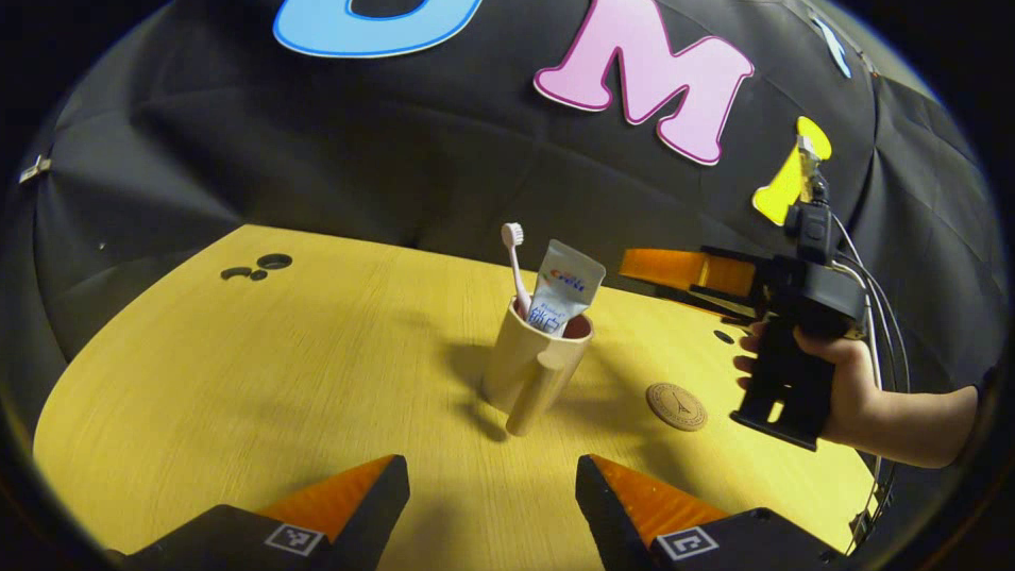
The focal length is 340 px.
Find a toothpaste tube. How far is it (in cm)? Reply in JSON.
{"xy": [571, 275], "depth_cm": 25.0}
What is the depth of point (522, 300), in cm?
28.5
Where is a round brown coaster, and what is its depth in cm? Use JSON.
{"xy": [675, 406], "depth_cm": 36.6}
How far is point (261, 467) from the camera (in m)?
0.169
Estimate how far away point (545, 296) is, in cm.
26.3
